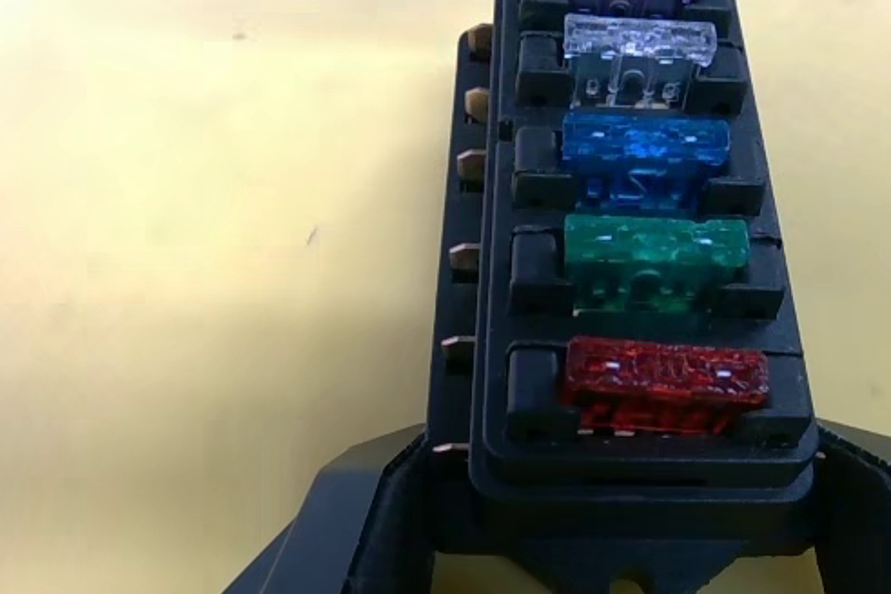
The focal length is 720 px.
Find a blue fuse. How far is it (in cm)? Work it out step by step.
Position in the image: (637, 162)
Opposite edges: (563, 160), (721, 167)
Apparent size = √((721 - 563)² + (167 - 160)²) = 158 px
Real size ≈ 2.1 cm
Depth = focal length × real size / apparent size = 720 × 2.1 / 158 = 9.6 cm
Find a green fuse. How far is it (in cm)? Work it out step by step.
Position in the image: (630, 264)
Opposite edges: (564, 262), (744, 266)
Apparent size = √((744 - 564)² + (266 - 262)²) = 180 px
Real size ≈ 2.1 cm
Depth = focal length × real size / apparent size = 720 × 2.1 / 180 = 8.4 cm
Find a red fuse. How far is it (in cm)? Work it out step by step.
Position in the image: (626, 386)
Opposite edges: (565, 381), (766, 397)
Apparent size = √((766 - 565)² + (397 - 381)²) = 202 px
Real size ≈ 2.1 cm
Depth = focal length × real size / apparent size = 720 × 2.1 / 202 = 7.5 cm
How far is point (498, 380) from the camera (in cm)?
8.1
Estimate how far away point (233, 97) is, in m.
0.141
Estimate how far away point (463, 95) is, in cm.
12.0
